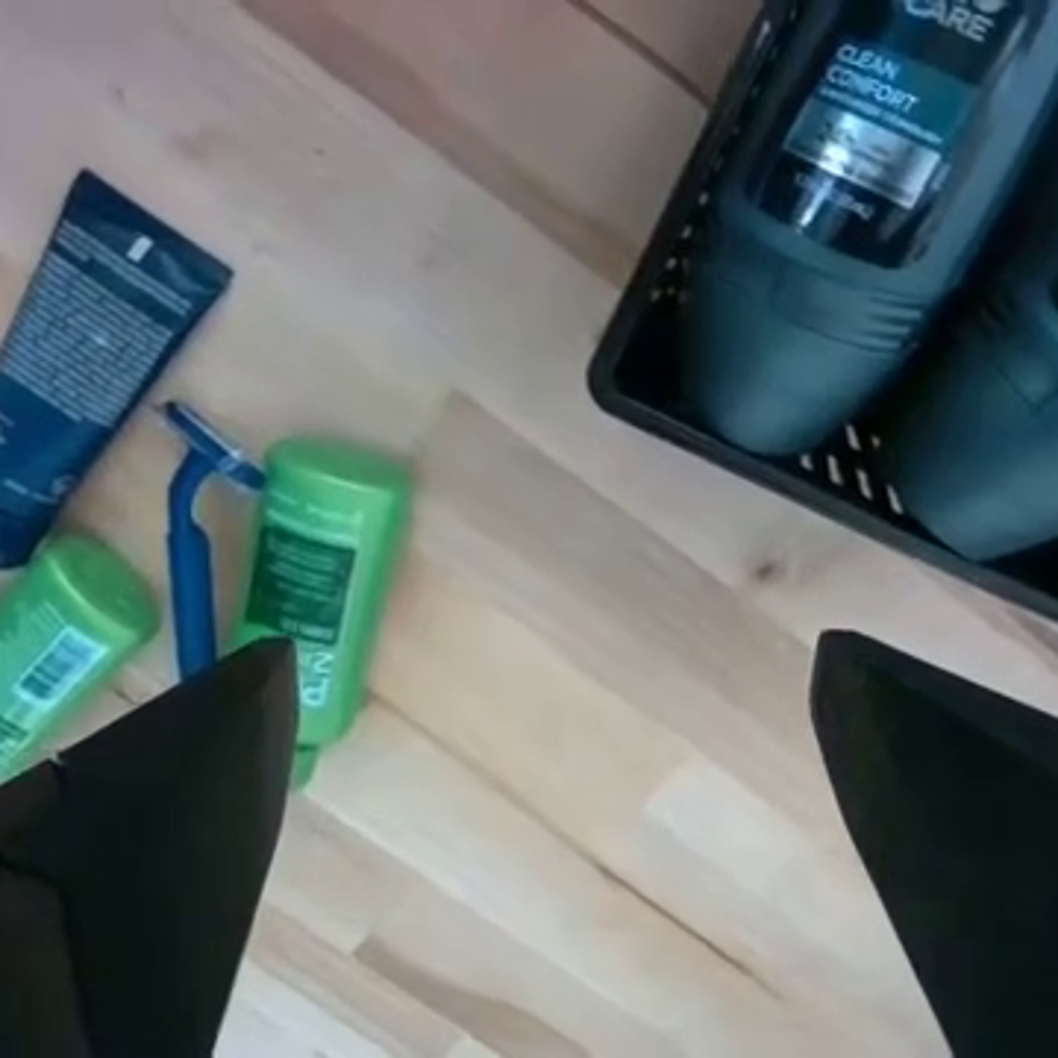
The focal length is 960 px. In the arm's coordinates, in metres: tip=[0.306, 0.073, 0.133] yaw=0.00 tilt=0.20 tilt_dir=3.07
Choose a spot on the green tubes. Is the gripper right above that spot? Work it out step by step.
Green tubes: at (321, 574)
Going straight down, the gripper lands at: (642, 410)
Error right in the image ≈ -0.076 m
Error up in the image ≈ -0.038 m
Image right, in the arm's axes = (cos(yaw), sin(yaw)) = (cos(0.00), sin(0.00)) = (1.000, 0.000)
Image up, in the arm's axes = (-sin(yaw), cos(yaw)) = (0.000, 1.000)
Move = error right × image right + error up × image up = -0.076 × (1.000, 0.000) + (-0.038) × (0.000, 1.000) = (-0.076, -0.038) m
Target = tip + move = (0.306, 0.073) + (-0.076, -0.038) = (0.230, 0.035) m
Distance to move = √((-0.076)² + (-0.038)²) = 0.085 m
Lined up (within 0.02 m)? 0.085 ≥ 0.02, so no
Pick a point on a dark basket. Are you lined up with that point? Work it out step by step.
Dark basket: at (645, 371)
Going straight down, the gripper lands at: (642, 410)
Error right in the image ≈ 0.002 m
Error up in the image ≈ 0.019 m
Image right, in the arm's axes = (cos(yaw), sin(yaw)) = (cos(0.00), sin(0.00)) = (1.000, 0.000)
Image up, in the arm's axes = (-sin(yaw), cos(yaw)) = (0.000, 1.000)
Move = error right × image right + error up × image up = 0.002 × (1.000, 0.000) + 0.019 × (0.000, 1.000) = (0.002, 0.019) m
Target = tip + move = (0.306, 0.073) + (0.002, 0.019) = (0.308, 0.092) m
Distance to move = √(0.002² + 0.019²) = 0.019 m
Lined up (within 0.02 m)? 0.019 < 0.02, so yes
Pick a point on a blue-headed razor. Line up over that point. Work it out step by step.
Blue-headed razor: at (195, 530)
Going straight down, the gripper lands at: (642, 410)
Error right in the image ≈ -0.112 m
Error up in the image ≈ -0.031 m
Image right, in the arm's axes = (cos(yaw), sin(yaw)) = (cos(0.00), sin(0.00)) = (1.000, 0.000)
Image up, in the arm's axes = (-sin(yaw), cos(yaw)) = (0.000, 1.000)
Move = error right × image right + error up × image up = -0.112 × (1.000, 0.000) + (-0.031) × (0.000, 1.000) = (-0.112, -0.031) m
Target = tip + move = (0.306, 0.073) + (-0.112, -0.031) = (0.194, 0.042) m
Distance to move = √((-0.112)² + (-0.031)²) = 0.116 m
Lined up before the move (within 0.02 m)? 0.116 ≥ 0.02, so no
